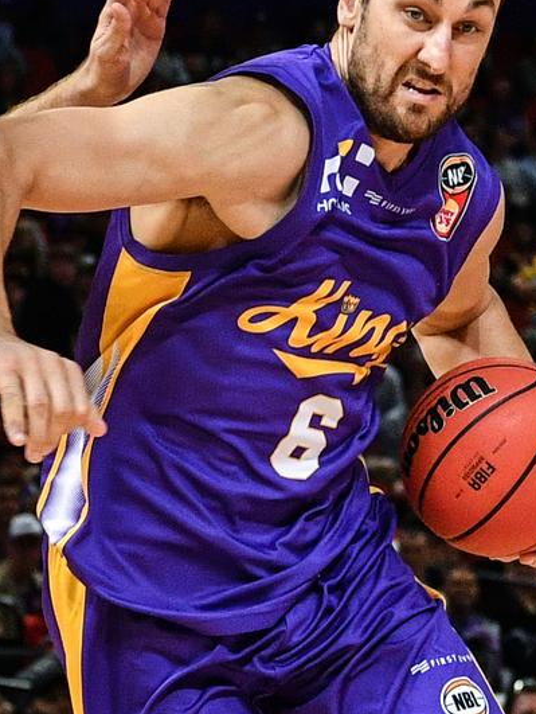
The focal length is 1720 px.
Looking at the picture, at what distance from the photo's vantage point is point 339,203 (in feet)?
11.2

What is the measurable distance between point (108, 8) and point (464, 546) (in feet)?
4.67

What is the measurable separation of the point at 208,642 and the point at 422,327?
1.08 metres

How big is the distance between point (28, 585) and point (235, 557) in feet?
16.2

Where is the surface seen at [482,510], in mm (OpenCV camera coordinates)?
(447, 318, 3557)

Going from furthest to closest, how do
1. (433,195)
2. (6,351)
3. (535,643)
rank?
(535,643) > (433,195) > (6,351)

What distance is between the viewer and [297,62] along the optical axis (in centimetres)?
351

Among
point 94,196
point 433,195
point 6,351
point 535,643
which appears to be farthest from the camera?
point 535,643

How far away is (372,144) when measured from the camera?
3.50 meters

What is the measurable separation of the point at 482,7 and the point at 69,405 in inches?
58.0

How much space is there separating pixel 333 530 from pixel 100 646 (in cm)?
52

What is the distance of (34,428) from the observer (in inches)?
96.5

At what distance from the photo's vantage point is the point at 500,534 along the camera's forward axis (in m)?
3.57

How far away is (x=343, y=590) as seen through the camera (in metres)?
3.43

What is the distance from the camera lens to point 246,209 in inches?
130

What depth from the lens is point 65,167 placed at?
3.03m

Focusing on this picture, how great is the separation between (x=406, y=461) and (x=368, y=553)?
0.31 meters

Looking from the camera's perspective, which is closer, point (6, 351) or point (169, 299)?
point (6, 351)

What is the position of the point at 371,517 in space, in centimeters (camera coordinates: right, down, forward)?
(22, 34, 359)

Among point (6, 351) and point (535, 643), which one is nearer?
point (6, 351)

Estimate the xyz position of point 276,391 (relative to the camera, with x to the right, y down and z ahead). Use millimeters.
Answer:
(16, 69, 3391)

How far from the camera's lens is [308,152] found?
3.38m

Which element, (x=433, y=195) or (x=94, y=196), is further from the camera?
(x=433, y=195)
